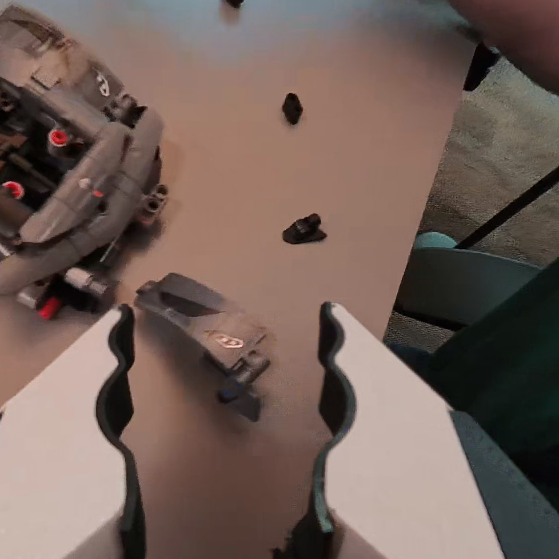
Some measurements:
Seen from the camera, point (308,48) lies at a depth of 332 mm.
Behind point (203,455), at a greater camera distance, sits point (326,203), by 91 mm.
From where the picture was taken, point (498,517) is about 69 mm away.
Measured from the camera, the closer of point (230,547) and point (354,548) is point (354,548).
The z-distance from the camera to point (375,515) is 67 mm.
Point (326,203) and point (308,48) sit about 120 mm from each other.
